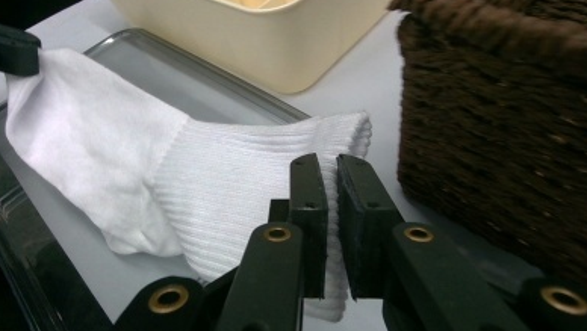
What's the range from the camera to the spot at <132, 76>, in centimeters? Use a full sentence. From where the picture was taken, the spot at <132, 76> is about 31.2 cm away.
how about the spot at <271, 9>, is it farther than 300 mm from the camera no
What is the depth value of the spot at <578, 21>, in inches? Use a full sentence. The estimated depth of the spot at <578, 21> from the camera is 9.4 in.
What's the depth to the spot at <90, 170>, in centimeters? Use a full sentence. The spot at <90, 170> sits 19.4 cm from the camera.
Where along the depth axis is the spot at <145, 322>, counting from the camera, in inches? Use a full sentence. In camera coordinates, the spot at <145, 322> has a depth of 2.0 in.
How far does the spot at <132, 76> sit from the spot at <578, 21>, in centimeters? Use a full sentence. The actual distance between the spot at <578, 21> and the spot at <132, 76> is close to 37.3 cm.
